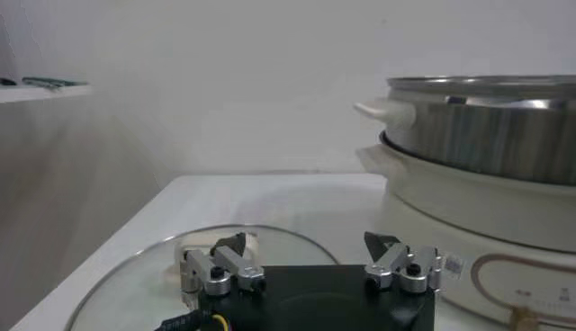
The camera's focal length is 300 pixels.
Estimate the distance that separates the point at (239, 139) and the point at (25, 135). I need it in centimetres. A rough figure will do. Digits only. 50
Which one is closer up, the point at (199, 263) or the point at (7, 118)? point at (199, 263)
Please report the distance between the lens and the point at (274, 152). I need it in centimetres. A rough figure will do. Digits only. 68
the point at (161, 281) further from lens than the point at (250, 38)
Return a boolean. false
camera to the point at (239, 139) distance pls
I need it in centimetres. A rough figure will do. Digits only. 68
